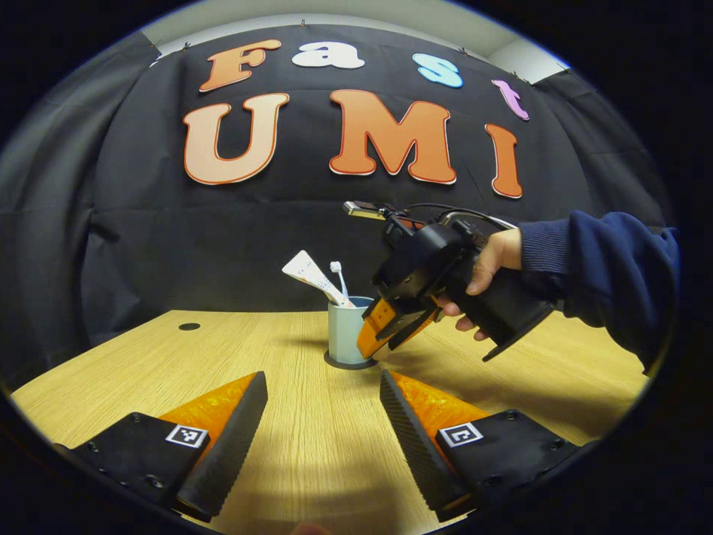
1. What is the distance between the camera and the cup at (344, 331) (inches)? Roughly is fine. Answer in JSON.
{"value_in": 13}
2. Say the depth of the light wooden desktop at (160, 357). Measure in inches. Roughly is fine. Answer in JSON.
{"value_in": 11}
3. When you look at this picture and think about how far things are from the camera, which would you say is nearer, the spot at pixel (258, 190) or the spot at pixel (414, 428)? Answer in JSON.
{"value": "spot at pixel (414, 428)"}
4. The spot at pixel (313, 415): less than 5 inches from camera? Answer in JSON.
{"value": false}
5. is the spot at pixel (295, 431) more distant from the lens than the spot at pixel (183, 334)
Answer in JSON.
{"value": false}
